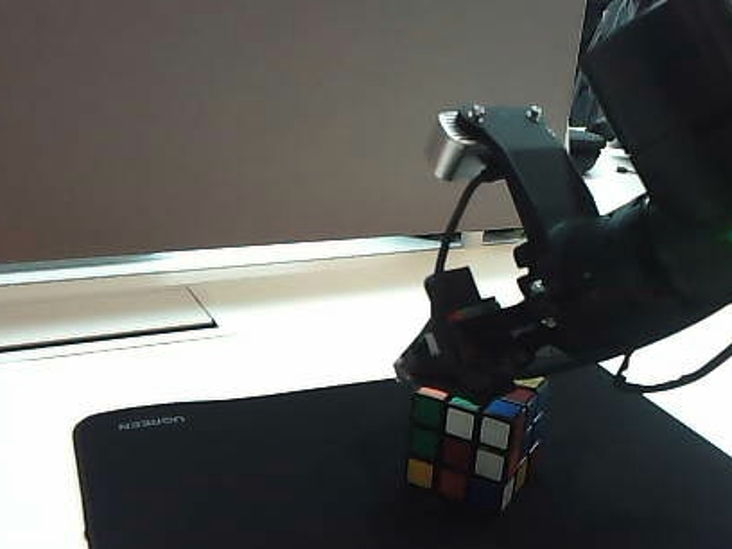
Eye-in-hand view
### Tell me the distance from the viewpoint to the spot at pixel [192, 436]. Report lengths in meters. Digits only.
0.476

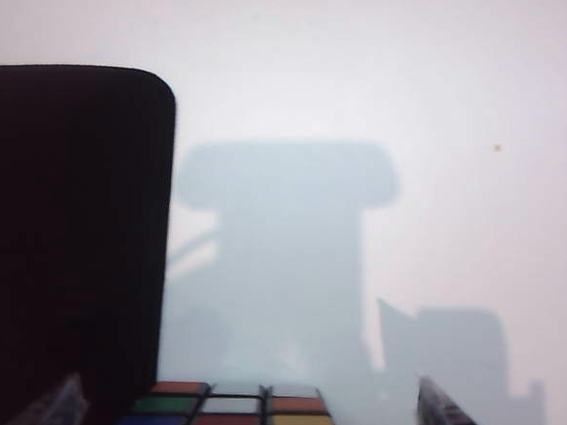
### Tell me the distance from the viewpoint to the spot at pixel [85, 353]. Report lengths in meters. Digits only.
0.161

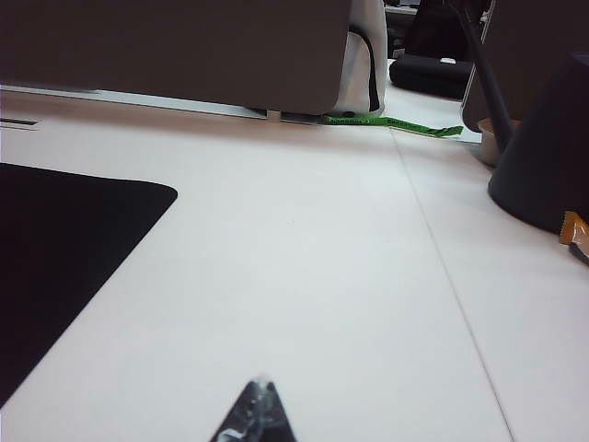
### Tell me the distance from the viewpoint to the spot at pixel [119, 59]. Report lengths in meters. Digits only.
0.657

